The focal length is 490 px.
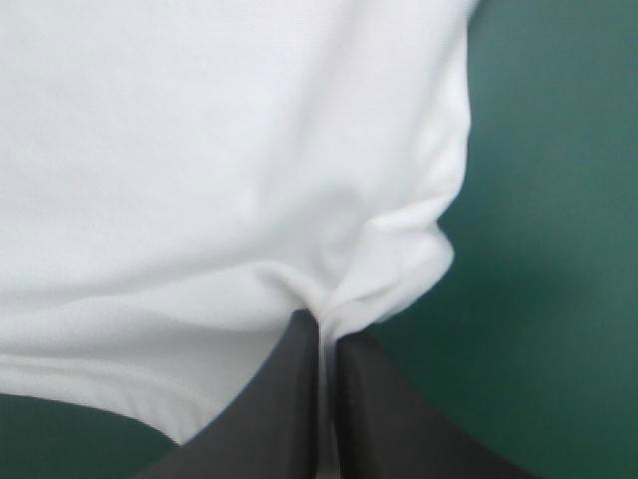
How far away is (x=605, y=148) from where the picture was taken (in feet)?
0.46

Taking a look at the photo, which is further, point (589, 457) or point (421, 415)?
point (589, 457)

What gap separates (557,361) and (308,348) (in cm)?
9.6

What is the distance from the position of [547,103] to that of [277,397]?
114 millimetres

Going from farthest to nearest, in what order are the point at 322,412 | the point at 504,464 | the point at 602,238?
the point at 602,238 > the point at 322,412 > the point at 504,464

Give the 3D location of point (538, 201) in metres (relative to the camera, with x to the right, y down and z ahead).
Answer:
(0.066, -0.004, 0.148)

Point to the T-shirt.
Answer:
(199, 160)

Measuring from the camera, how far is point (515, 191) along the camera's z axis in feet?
0.49

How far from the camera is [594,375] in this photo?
15.1 cm

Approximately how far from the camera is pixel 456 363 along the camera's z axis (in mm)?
161

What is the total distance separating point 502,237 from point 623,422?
2.64 inches

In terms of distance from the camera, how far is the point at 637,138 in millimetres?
137

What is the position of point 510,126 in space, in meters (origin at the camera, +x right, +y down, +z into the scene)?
(0.057, -0.027, 0.146)

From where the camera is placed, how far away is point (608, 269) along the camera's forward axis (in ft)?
0.48

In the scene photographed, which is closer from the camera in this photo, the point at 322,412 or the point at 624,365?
the point at 322,412

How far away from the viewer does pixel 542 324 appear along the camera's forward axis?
153mm

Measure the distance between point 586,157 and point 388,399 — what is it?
0.10 metres

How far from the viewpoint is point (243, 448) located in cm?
6.6
